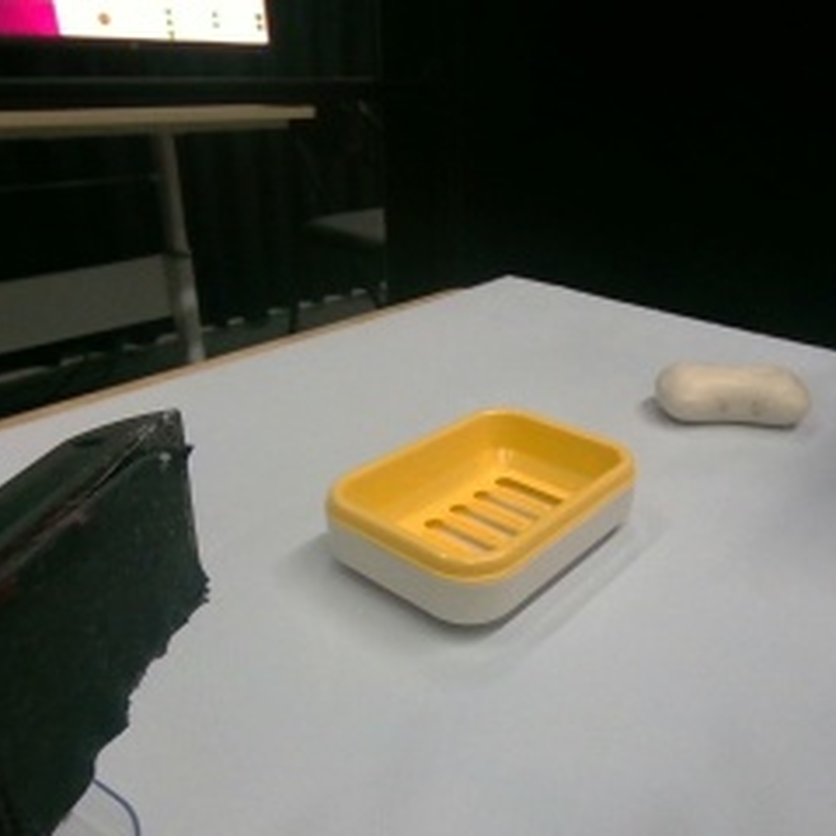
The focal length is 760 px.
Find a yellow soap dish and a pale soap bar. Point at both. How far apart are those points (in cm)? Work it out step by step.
Yellow soap dish: pixel (482, 513), depth ≈ 35.7 cm
Pale soap bar: pixel (733, 391), depth ≈ 46.7 cm
Difference across the image ≈ 16.6 cm
Depth difference = 46.7 - 35.7 = 11.0 cm
Distance = √(difference across the image² + depth difference²) = √(16.6² + 11.0²) = 19.9 cm
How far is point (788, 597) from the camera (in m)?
0.323
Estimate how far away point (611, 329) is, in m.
0.654
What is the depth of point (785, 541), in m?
0.362
